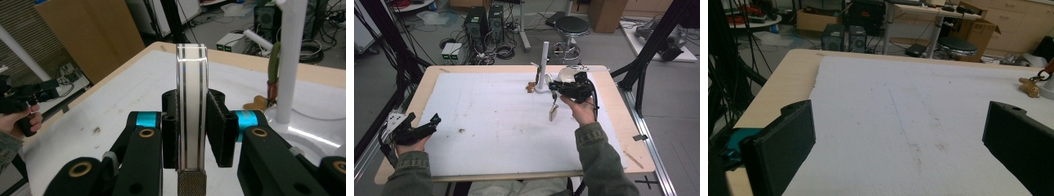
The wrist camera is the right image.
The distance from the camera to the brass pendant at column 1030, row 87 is forty centimetres.
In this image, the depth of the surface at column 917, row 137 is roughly twenty-four centimetres.
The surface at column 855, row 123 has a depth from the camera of twenty-five centimetres.
